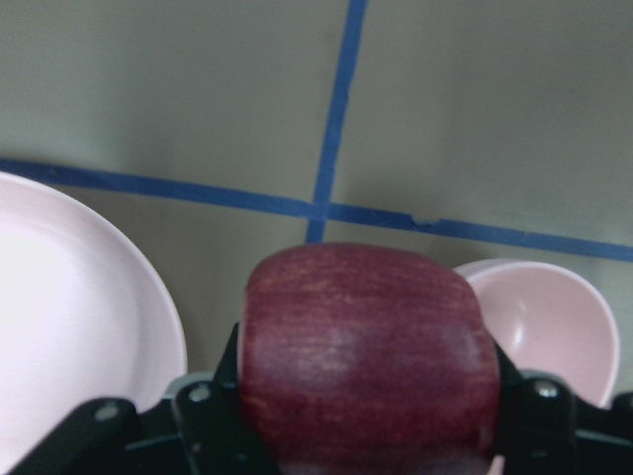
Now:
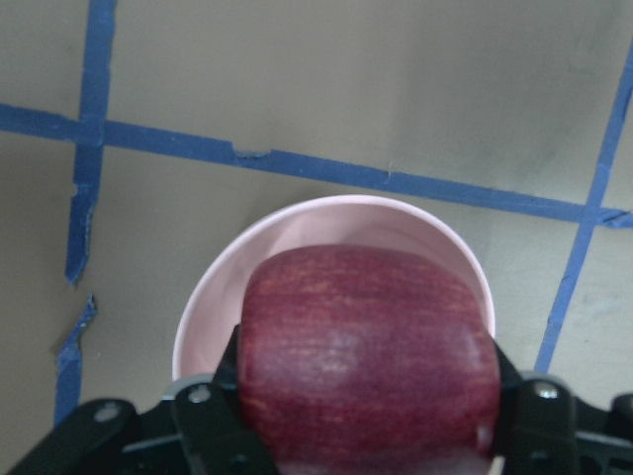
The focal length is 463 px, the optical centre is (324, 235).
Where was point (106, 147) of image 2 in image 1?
[328, 221]
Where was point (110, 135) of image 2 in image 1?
[331, 212]
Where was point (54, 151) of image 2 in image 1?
[295, 225]
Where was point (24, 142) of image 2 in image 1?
[276, 220]
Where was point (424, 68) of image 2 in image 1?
[554, 155]
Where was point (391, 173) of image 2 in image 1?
[526, 233]
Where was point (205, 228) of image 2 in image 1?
hidden
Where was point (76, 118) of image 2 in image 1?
[311, 202]
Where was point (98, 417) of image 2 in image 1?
on the gripper
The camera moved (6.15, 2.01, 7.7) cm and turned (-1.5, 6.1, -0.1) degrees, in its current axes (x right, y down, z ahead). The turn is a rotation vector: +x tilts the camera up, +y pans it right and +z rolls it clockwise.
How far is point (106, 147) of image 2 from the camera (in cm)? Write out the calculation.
Same point in image 1: (328, 221)
Lens distortion: small
Corrected for the turn = (328, 221) rotated by (1.5, -6.1, 0.1) degrees = (279, 209)
Parallax in x = 279 − 106 = 173 px
Pixels from centre = 279 − 324 = -45 px
Depth = (focal length × move right − pixels from centre × move ahead) ÷ parallax = (463 × 6.15 − (-45) × 7.7) ÷ 173 = (2847.45 − (-346.5)) ÷ 173 = 3193.95 ÷ 173 = 18.5 cm
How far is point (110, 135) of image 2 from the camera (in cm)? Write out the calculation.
Same point in image 1: (331, 212)
Lens distortion: small
Corrected for the turn = (331, 212) rotated by (1.5, -6.1, 0.1) degrees = (282, 200)
Parallax in x = 282 − 110 = 172 px
Pixels from centre = 282 − 324 = -42 px
Depth = (focal length × move right − pixels from centre × move ahead) ÷ parallax = (463 × 6.15 − (-42) × 7.7) ÷ 172 = (2847.45 − (-323.4)) ÷ 172 = 3170.85 ÷ 172 = 18.4 cm
